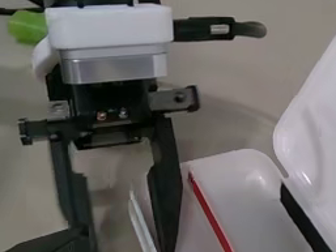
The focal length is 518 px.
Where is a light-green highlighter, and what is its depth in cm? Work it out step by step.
Pixel: (28, 21)
Edge pixels: (25, 44), (29, 11)
Size in pixels = √((29 − 25)² + (44 − 11)²) = 33 px
Physical size ≈ 2.6 cm
Distance = focal length × physical size / size in pixels = 518 × 2.6 / 33 = 40.8 cm
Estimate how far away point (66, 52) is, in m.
0.204
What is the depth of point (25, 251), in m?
0.080
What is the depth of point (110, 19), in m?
0.201
